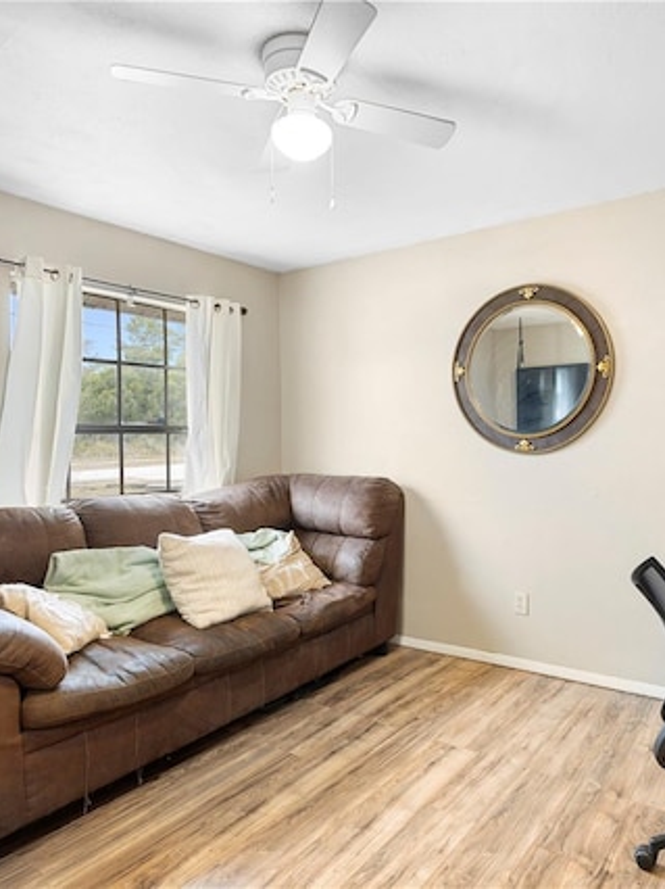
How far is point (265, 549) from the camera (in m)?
3.42
